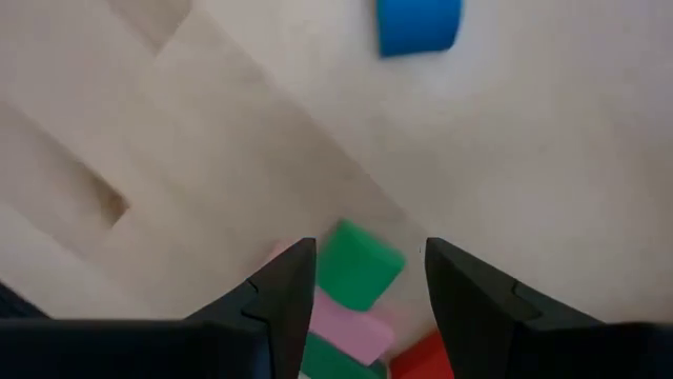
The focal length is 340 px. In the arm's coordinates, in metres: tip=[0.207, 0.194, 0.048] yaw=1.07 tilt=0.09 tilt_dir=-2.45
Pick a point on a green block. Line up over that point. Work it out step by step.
Green block: pixel (358, 264)
Spot straight below the gripper: (372, 190)
Offset right in the picture: about -0.006 m
Offset up in the picture: about -0.032 m
Picture right, in the arm's axes = (cos(yaw), sin(yaw)) = (cos(1.07), sin(1.07)) = (0.480, 0.877)
Picture up, in the arm's axes = (-sin(yaw), cos(yaw)) = (-0.877, 0.480)
Move = offset right * picture right + offset up * picture up = -0.006 * (0.480, 0.877) + (-0.032) * (-0.877, 0.480) = (0.025, -0.021) m
Goal = tip + move = (0.207, 0.194) + (0.025, -0.021) = (0.232, 0.173) m
Length of the move = sqrt(0.025^2 + (-0.021)^2) = 0.033 m
Lined up already (within 0.02 m)? 0.033 >= 0.02, so no
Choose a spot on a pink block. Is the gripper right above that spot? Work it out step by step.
Pink block: pixel (349, 328)
Spot straight below the gripper: (372, 190)
Offset right in the picture: about -0.009 m
Offset up in the picture: about -0.072 m
Picture right, in the arm's axes = (cos(yaw), sin(yaw)) = (cos(1.07), sin(1.07)) = (0.480, 0.877)
Picture up, in the arm's axes = (-sin(yaw), cos(yaw)) = (-0.877, 0.480)
Move = offset right * picture right + offset up * picture up = -0.009 * (0.480, 0.877) + (-0.072) * (-0.877, 0.480) = (0.059, -0.042) m
Goal = tip + move = (0.207, 0.194) + (0.059, -0.042) = (0.266, 0.152) m
Length of the move = sqrt(0.059^2 + (-0.042)^2) = 0.072 m
Lined up (within 0.02 m)? 0.072 >= 0.02, so no
